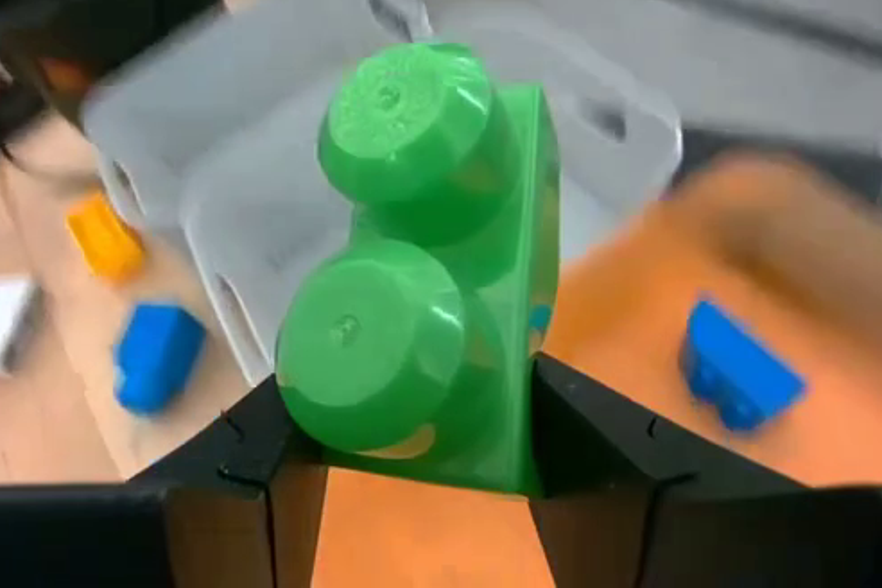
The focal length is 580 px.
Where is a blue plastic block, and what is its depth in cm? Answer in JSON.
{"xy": [741, 379], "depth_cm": 21.1}
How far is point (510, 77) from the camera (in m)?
0.313
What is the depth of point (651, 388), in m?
0.248
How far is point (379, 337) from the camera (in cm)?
6.9
